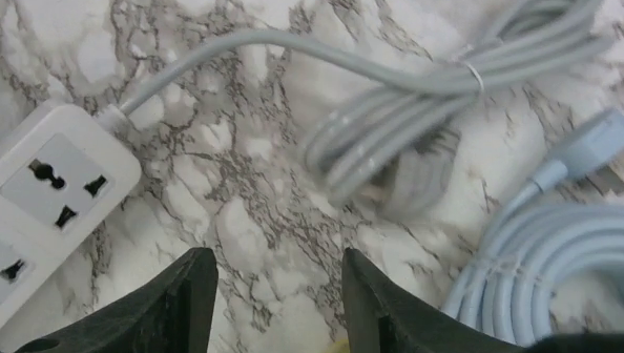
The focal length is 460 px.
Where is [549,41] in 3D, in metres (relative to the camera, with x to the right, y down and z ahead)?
(0.116, -0.066, 0.230)

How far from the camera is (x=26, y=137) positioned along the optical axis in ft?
0.598

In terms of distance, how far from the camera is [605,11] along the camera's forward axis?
0.258 meters

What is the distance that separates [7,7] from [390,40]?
0.227 metres

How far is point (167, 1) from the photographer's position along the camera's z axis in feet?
0.874

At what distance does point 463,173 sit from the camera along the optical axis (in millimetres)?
238

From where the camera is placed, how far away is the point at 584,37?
0.784 ft

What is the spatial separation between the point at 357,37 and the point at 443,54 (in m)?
0.048

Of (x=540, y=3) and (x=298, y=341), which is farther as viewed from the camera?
(x=540, y=3)

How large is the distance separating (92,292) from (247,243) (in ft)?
0.278

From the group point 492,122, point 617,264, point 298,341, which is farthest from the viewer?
point 492,122

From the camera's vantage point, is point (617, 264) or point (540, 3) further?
point (540, 3)

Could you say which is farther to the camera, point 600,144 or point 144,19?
point 144,19

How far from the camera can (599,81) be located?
0.816 ft

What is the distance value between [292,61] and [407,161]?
0.088 metres

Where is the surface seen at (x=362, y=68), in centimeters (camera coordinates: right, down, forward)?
(2.4, -5.0, 21.9)

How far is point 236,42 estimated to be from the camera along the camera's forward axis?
0.251 meters

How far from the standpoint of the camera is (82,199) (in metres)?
0.198

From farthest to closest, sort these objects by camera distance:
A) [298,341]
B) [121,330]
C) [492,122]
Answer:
[492,122]
[298,341]
[121,330]

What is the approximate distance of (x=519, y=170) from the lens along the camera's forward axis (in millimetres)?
238

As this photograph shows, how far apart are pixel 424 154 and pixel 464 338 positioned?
155 mm

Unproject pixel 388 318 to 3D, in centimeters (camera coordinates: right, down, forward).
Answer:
(1.4, 2.7, 8.6)

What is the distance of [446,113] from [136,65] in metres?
0.171
